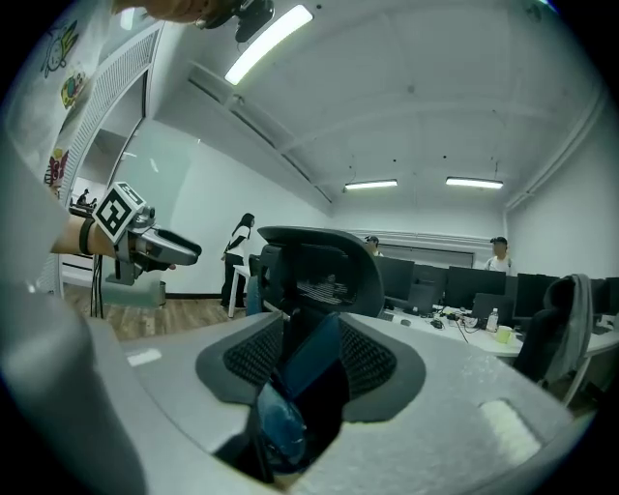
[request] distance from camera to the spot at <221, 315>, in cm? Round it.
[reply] 170 centimeters.
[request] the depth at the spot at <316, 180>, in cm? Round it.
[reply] 386 centimeters.
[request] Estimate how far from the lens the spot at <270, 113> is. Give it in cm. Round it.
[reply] 193 centimeters.
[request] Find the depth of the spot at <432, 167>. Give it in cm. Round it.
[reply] 223 centimeters.
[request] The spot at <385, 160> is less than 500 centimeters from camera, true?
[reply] Yes.
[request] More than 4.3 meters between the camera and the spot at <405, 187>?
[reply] No.
